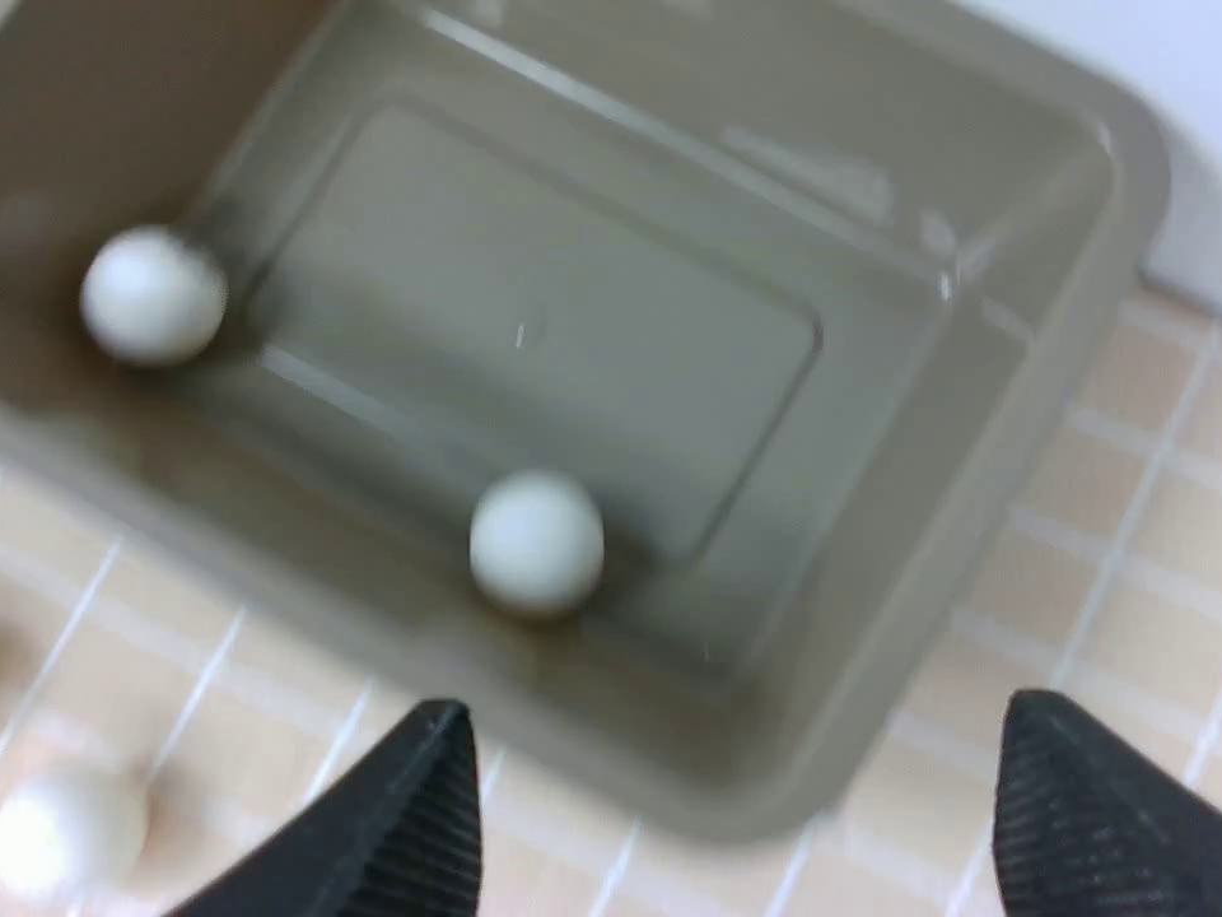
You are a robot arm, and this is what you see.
Is this statement true or false: the plain ball located at (536, 520) is not to the right of the small white matte ball located at (73, 819)? Format: JSON -> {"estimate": "false"}
In the picture, if the plain ball located at (536, 520) slid a little to the left, would the sideways gap between the plain ball located at (536, 520) and the small white matte ball located at (73, 819) widen? Format: JSON -> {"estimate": "no"}
